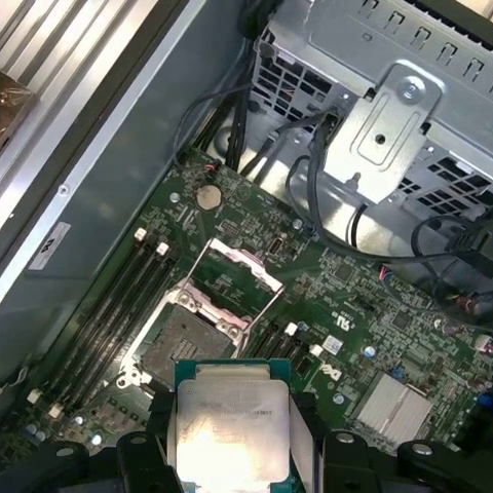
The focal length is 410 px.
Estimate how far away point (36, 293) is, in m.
0.24
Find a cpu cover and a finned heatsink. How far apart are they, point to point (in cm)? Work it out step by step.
Cpu cover: pixel (243, 259), depth ≈ 32.4 cm
Finned heatsink: pixel (394, 408), depth ≈ 30.8 cm
Offset across the image ≈ 16.1 cm
Depth offset = 32.4 - 30.8 = 1.6 cm
Straight-line distance = sqrt(offset across the image^2 + depth offset^2) = sqrt(16.1^2 + 1.6^2) = 16.2 cm
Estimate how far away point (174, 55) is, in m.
0.19
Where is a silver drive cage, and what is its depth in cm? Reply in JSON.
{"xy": [397, 103], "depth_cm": 24.9}
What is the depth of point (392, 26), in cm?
25.2
